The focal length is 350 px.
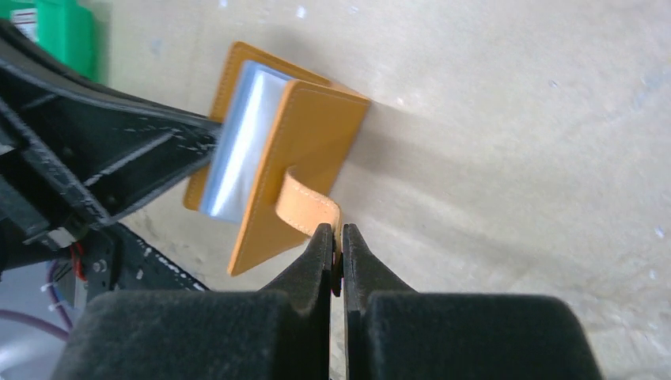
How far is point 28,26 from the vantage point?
1.149 ft

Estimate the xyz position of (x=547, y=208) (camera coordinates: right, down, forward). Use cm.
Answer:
(10.1, 0.6, 16.6)

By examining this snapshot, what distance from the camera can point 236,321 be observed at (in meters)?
0.032

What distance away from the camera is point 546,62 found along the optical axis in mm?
159

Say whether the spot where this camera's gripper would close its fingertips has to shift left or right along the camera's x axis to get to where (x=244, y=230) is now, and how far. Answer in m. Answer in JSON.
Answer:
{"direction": "left", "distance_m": 0.045}

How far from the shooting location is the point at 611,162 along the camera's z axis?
0.152 meters

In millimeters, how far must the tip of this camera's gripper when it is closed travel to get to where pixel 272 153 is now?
45

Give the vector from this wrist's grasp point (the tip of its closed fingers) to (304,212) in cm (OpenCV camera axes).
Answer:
(-1.5, -0.8, 0.6)

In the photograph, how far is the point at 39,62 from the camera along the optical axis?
16.0 centimetres

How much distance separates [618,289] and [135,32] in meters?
0.390

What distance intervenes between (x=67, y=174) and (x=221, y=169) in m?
0.068

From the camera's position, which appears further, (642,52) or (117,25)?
(117,25)

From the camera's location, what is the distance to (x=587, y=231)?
160 millimetres

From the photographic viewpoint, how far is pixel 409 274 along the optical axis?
0.677 feet

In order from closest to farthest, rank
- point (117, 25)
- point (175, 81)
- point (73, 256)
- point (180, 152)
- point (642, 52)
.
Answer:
point (642, 52), point (180, 152), point (175, 81), point (117, 25), point (73, 256)

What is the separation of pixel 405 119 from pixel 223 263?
0.190 m

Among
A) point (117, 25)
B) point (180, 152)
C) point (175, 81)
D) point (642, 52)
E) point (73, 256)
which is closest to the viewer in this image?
point (642, 52)

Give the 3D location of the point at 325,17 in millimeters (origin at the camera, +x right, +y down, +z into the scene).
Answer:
(-10, -110, 210)

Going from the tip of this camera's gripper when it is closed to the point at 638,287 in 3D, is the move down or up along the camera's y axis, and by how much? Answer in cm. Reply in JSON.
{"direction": "down", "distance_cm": 2.6}

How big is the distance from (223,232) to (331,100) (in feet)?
0.535

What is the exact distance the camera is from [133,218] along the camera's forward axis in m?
0.341

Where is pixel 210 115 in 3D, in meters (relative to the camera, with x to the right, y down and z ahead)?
(-0.076, -0.046, 0.198)

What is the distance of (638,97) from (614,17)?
3.6 cm

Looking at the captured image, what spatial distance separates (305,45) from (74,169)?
14.5 cm

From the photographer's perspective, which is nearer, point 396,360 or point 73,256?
point 396,360

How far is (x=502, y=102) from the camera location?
0.170 metres

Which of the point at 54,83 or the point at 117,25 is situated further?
the point at 117,25
